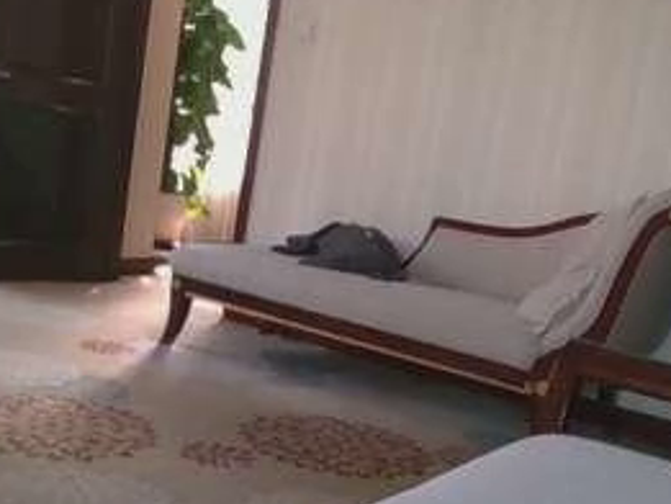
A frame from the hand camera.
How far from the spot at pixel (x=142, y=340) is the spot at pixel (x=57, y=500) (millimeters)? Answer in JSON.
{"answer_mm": 1711}

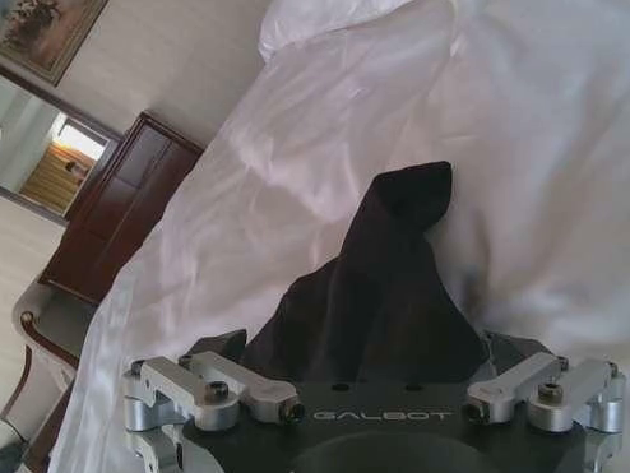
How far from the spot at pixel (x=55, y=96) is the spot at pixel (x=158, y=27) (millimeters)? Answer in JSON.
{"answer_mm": 773}

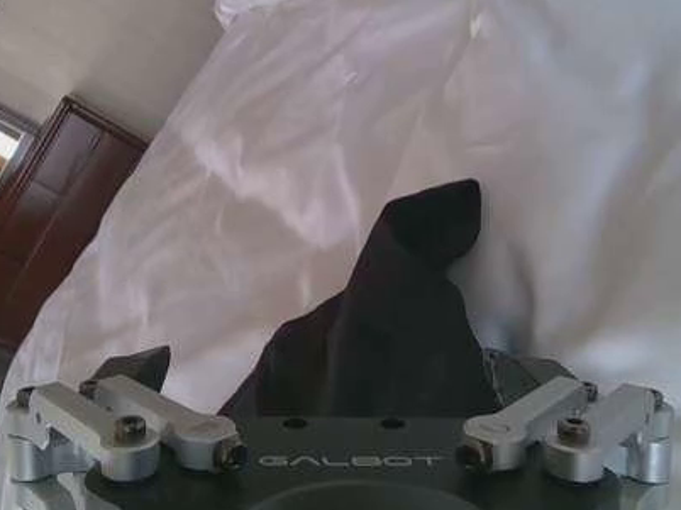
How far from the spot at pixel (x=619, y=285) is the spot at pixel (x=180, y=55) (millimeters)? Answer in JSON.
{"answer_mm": 3439}

